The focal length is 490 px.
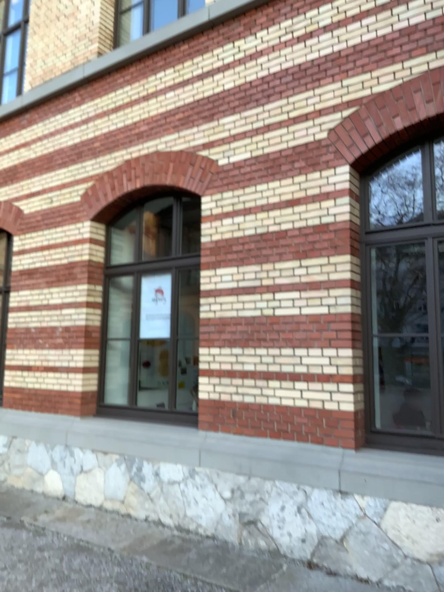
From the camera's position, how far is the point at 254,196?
469cm

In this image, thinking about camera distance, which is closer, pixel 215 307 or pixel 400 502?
pixel 400 502

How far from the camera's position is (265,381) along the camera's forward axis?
4422 mm

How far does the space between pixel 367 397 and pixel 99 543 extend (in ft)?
8.33

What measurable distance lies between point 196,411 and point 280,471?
1066 mm

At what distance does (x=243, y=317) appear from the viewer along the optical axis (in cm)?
462

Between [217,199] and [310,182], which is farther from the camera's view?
[217,199]

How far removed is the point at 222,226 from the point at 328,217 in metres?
1.12

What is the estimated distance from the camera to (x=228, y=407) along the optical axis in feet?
15.1

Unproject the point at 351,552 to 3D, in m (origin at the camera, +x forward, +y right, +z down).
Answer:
(3.71, 0.98, 1.98)

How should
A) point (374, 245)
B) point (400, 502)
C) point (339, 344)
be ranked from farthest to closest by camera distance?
point (374, 245)
point (339, 344)
point (400, 502)

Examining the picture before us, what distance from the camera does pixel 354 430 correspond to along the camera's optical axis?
397 cm

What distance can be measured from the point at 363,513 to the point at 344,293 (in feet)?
5.55

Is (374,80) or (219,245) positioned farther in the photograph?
(219,245)

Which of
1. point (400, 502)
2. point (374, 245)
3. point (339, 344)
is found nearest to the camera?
point (400, 502)

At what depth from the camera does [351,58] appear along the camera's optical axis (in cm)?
429

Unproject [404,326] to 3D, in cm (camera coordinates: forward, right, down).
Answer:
(421, 156, 31)

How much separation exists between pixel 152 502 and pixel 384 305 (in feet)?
9.71

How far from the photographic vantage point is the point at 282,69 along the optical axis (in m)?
4.72

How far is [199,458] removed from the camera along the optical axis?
4.58 m

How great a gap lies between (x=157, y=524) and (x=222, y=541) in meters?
0.71

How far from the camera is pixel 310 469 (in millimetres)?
3986

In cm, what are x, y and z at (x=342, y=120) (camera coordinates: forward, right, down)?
(426, 105, -146)
